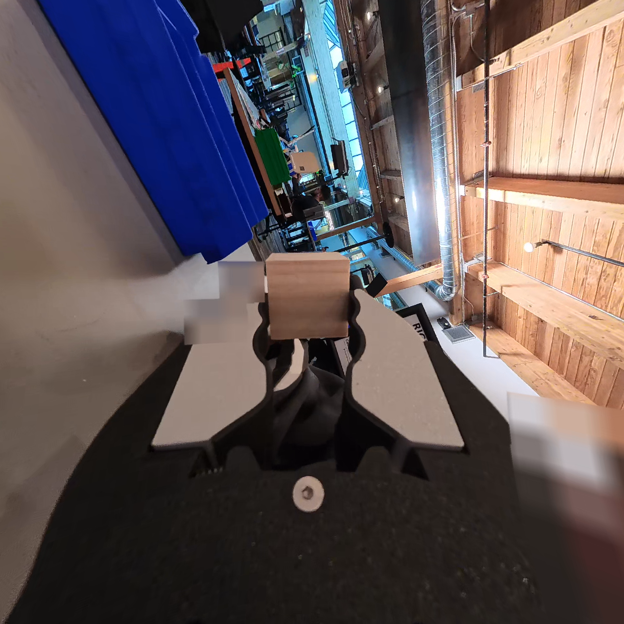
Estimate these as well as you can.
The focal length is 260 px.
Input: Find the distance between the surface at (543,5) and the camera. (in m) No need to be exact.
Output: Roughly 2.33 metres.
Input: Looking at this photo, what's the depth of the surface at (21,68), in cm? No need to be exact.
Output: About 20 centimetres from the camera.
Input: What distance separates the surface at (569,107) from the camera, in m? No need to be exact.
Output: Its depth is about 2.41 metres.
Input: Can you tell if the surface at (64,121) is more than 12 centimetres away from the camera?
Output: yes
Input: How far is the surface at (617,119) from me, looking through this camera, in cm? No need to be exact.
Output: I'd estimate 210 centimetres.
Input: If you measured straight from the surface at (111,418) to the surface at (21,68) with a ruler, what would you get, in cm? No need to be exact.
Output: Looks like 31 centimetres.
